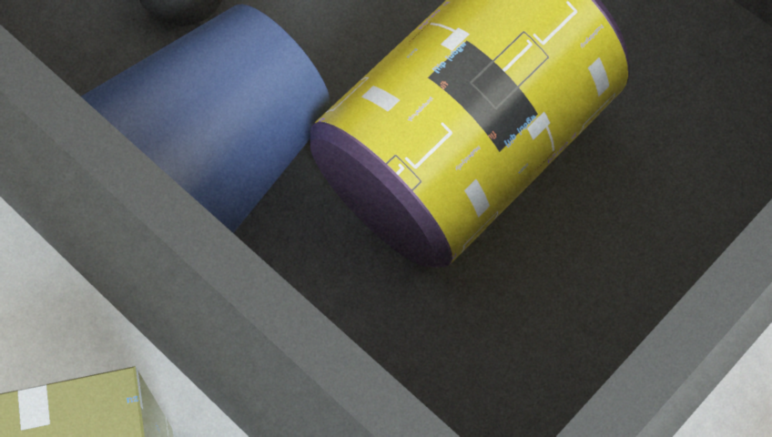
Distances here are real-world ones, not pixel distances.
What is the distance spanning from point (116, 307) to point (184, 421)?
55mm

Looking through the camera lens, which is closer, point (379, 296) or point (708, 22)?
point (379, 296)

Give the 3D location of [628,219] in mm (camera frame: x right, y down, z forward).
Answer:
(99, 1, 505)

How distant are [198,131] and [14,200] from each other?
0.098 m

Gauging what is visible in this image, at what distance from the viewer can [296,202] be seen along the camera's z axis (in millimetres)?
511

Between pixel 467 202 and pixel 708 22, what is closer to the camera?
pixel 467 202

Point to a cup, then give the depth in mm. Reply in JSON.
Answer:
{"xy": [219, 109], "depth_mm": 447}

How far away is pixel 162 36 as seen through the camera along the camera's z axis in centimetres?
54.8

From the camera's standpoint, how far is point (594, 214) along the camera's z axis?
50.6 cm

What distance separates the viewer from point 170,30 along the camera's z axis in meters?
0.549

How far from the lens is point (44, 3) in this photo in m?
0.557

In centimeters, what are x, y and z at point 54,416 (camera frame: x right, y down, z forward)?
(-10.7, 6.4, 39.9)

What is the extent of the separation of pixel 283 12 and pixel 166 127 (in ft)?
0.437

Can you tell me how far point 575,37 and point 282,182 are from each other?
13.8cm

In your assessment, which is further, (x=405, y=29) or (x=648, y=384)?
(x=405, y=29)

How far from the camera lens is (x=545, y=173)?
0.515 m

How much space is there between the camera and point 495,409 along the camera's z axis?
0.470 m

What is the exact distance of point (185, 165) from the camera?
438 mm
